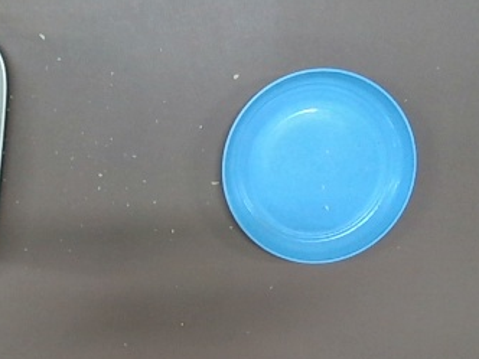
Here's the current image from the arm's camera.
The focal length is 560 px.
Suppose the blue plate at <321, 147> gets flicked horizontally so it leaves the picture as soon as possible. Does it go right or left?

right

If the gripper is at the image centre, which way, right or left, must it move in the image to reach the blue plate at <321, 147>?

right

